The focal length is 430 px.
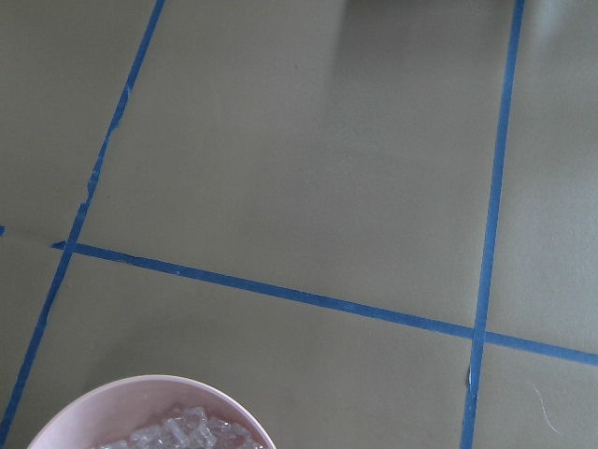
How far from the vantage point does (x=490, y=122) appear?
1.472ft

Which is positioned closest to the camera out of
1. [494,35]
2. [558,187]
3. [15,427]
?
[15,427]

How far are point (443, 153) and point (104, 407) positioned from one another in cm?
37.9

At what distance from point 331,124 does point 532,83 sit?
219mm

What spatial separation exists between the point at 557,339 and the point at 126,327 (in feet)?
1.307

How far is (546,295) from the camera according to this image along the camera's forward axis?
404 millimetres

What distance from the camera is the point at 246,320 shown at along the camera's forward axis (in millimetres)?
405

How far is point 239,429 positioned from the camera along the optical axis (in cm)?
35.1

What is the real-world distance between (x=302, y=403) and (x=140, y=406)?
0.448 ft

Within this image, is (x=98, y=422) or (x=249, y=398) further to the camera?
(x=249, y=398)

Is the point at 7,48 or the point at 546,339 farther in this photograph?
the point at 7,48

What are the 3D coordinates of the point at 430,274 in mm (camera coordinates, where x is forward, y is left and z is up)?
(411, -124, -49)

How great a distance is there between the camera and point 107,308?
41.2cm

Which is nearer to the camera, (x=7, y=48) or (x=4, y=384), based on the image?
(x=4, y=384)

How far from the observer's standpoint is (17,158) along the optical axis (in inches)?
17.82

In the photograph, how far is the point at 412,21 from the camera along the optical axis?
48.1 cm

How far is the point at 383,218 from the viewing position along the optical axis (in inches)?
16.79

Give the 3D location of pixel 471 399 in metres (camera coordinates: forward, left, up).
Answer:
(0.383, -0.152, -0.157)

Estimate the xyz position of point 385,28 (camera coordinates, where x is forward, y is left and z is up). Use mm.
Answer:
(480, -95, 216)

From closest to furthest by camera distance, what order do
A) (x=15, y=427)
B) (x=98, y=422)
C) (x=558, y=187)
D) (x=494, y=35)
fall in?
(x=98, y=422) → (x=15, y=427) → (x=558, y=187) → (x=494, y=35)

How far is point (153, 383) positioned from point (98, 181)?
9.10 inches

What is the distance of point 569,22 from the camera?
475mm

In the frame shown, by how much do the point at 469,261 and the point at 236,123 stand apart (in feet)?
0.893
